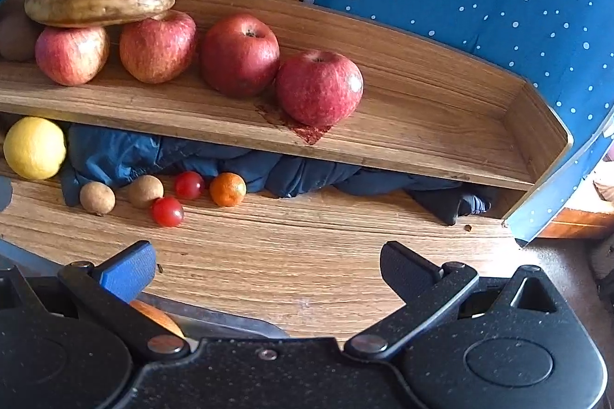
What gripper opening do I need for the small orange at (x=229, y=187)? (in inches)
Around 1.2 in across.
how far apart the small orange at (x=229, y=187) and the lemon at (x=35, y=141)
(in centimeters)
That's roughly 17.1 cm.
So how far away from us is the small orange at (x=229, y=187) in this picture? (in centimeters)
Somewhere near 28.6 cm.
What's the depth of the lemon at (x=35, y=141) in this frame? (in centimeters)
It's about 24.3 cm away.
